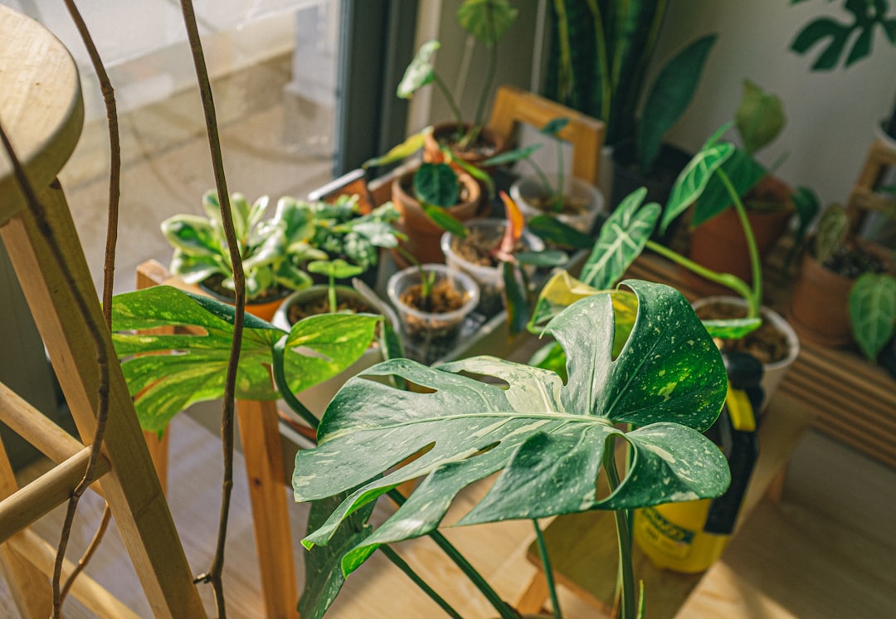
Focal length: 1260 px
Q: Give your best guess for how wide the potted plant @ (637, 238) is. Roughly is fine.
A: 8 inches
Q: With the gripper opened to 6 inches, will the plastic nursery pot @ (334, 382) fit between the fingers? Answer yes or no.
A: yes
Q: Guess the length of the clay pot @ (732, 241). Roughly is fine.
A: 7 inches
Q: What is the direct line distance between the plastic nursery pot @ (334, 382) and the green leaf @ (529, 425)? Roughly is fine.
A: 16 inches
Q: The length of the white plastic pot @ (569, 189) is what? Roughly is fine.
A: 4 inches
